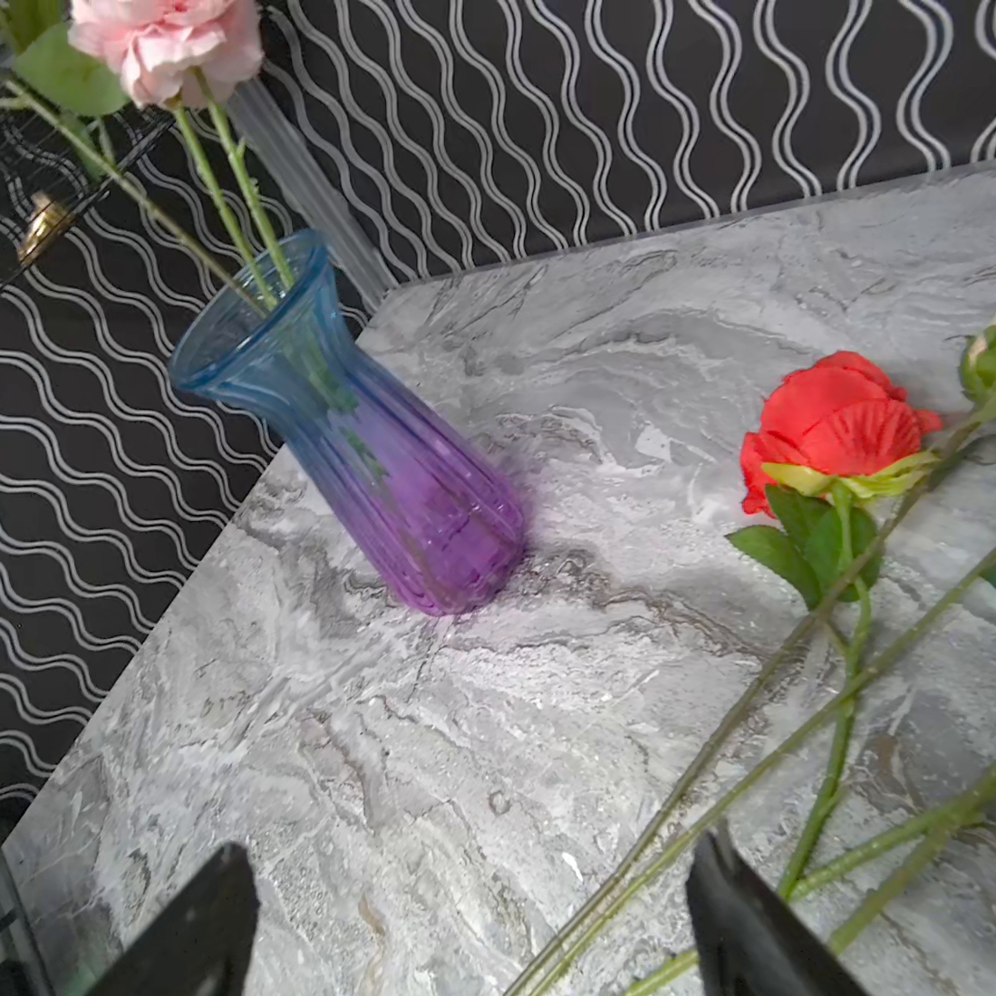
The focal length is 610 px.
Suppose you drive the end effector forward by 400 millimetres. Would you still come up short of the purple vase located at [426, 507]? no
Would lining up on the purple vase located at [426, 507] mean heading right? no
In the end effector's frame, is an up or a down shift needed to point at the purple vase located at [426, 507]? down
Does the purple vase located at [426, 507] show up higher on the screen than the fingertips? yes
